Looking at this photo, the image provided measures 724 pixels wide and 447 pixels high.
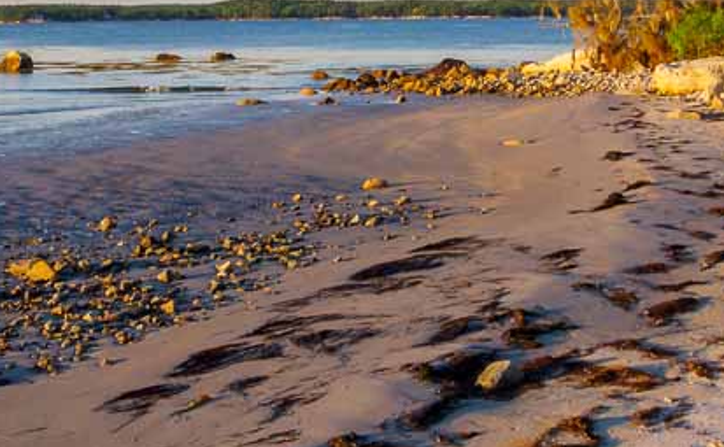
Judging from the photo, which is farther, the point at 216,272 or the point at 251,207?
the point at 251,207

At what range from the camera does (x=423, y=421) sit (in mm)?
5428

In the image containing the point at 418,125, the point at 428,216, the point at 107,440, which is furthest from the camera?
the point at 418,125

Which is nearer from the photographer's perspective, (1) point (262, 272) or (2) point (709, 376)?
(2) point (709, 376)

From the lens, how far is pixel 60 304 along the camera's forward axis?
8353 millimetres

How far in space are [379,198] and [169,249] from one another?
333cm

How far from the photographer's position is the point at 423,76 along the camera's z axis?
3200cm

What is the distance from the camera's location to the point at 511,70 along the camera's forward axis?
32.6 meters

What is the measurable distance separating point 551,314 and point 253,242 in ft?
13.6

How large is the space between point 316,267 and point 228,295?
108 cm

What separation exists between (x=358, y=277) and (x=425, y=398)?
3.11 metres

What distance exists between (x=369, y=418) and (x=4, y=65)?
1614 inches

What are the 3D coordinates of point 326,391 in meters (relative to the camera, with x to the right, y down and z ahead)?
(-0.21, 1.01, 5.97)

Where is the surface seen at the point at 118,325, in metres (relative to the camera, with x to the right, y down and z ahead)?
(-1.92, 0.80, 7.79)

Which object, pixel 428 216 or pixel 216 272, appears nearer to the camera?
pixel 216 272

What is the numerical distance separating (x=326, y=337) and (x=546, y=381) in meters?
1.82

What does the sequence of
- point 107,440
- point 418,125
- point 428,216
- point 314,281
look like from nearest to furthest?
point 107,440 → point 314,281 → point 428,216 → point 418,125

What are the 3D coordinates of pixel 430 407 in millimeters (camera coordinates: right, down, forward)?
(384, 1030, 5586)

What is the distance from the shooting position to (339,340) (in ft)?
23.0

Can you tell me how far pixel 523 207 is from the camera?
1164 cm

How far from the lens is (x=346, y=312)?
768 cm

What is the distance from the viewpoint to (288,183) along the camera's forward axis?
45.9 ft

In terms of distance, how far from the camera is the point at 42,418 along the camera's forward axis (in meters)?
6.06
